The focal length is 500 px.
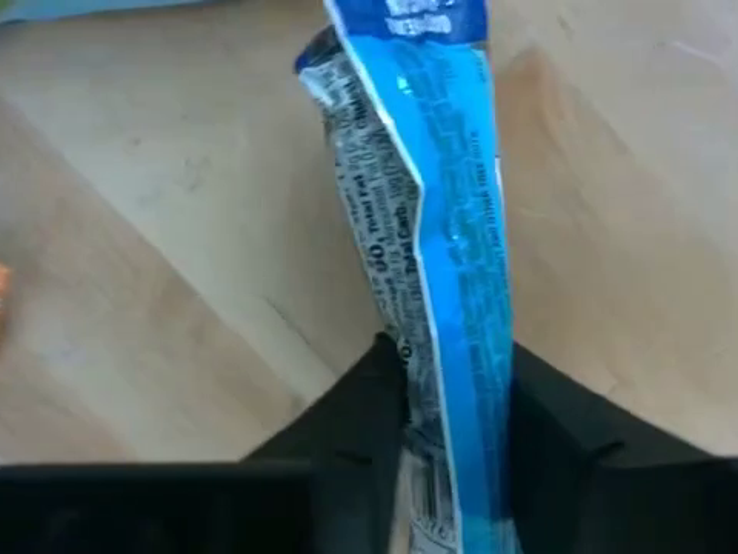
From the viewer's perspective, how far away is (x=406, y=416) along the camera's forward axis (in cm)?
8.6

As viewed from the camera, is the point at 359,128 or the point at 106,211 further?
the point at 106,211

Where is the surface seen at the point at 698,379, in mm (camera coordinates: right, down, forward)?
(71, 22, 102)

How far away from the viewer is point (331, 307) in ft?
0.37

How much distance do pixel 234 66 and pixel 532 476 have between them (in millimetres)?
97

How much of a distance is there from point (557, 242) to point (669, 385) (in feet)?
0.13

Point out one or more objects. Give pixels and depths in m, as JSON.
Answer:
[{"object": "blue-edged bar", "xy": [440, 231], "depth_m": 0.074}]

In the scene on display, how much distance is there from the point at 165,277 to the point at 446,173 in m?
0.08

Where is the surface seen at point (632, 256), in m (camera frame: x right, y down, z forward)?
(0.055, -0.004, 0.100)

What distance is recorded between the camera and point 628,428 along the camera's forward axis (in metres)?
0.06

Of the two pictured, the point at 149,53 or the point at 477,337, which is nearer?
the point at 477,337

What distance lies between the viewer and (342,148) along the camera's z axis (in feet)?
0.26

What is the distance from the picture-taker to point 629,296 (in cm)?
10.1

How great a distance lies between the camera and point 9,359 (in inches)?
5.23

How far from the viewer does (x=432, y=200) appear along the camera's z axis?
0.07 m

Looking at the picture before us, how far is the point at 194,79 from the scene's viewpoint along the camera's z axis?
10.9 centimetres

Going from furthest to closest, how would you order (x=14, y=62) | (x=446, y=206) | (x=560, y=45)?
(x=14, y=62) > (x=560, y=45) > (x=446, y=206)

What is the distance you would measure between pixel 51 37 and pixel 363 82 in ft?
0.27
